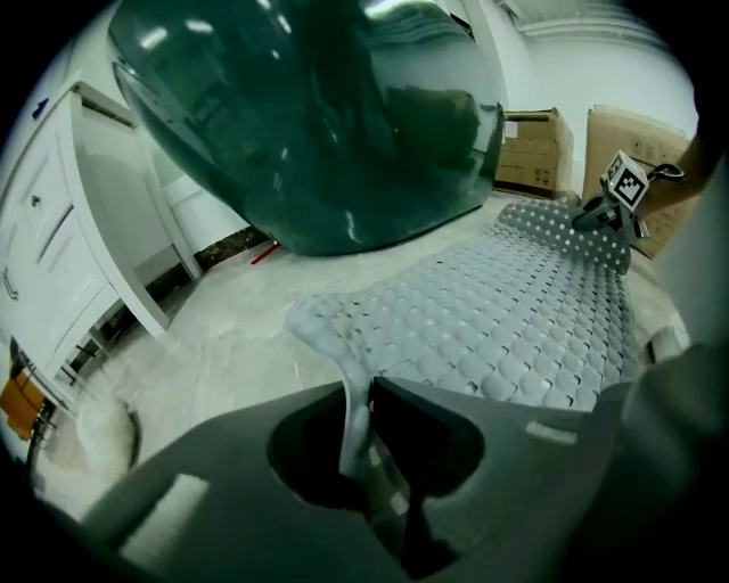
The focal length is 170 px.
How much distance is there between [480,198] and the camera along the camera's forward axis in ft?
1.676

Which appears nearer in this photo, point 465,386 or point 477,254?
point 465,386

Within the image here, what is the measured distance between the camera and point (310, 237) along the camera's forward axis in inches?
13.65

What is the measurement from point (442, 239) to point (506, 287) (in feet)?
0.693

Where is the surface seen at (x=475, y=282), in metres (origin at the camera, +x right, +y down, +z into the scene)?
(0.160, -0.013, 0.227)

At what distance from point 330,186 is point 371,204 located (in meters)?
0.080

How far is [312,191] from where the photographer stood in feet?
0.857

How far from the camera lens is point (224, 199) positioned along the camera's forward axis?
0.270m

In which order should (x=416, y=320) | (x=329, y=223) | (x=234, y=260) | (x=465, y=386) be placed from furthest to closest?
1. (x=234, y=260)
2. (x=329, y=223)
3. (x=416, y=320)
4. (x=465, y=386)

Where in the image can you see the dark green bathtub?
(320, 113)

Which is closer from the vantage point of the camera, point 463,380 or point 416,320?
point 463,380

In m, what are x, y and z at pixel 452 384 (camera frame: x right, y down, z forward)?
(0.072, 0.078, 0.125)

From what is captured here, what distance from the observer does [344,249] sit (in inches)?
14.76

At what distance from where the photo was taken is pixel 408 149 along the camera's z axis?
9.45 inches

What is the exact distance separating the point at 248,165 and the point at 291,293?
238 mm

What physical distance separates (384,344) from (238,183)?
36.0cm

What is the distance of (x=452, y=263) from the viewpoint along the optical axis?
28.0 cm

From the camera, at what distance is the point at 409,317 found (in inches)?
7.82
